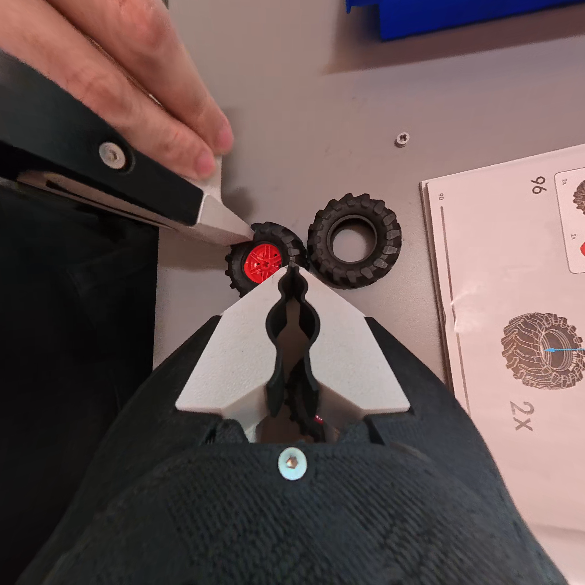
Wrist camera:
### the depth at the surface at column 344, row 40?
Approx. 17.1 centimetres

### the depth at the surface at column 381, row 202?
Approx. 13.9 centimetres

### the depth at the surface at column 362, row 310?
Approx. 16.3 centimetres

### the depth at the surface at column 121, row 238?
Approx. 25.3 centimetres

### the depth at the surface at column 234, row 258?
Approx. 16.7 centimetres

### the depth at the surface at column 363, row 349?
Approx. 8.1 centimetres

